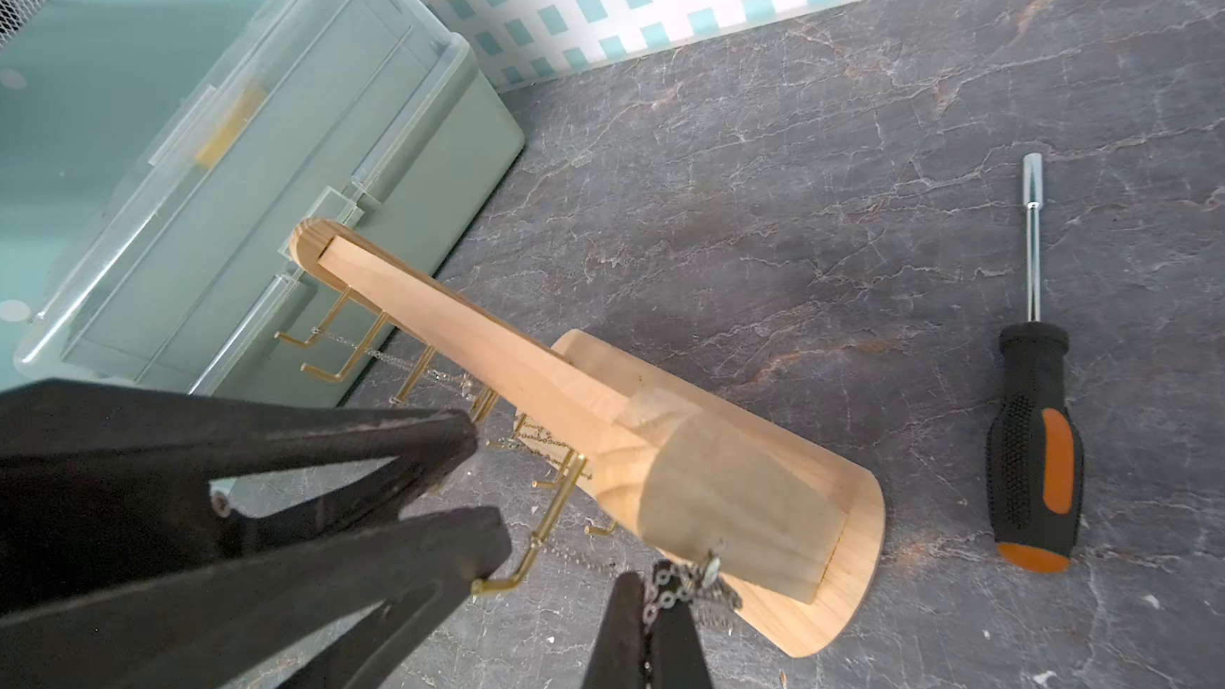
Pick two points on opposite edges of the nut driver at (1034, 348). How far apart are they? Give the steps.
True size ~ 20.2 cm
Opposite edges: (1034, 153), (1034, 571)
Size in pixels = 571 - 153 = 418 px
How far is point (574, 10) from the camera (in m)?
0.537
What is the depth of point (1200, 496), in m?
0.185
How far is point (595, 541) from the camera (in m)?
0.300
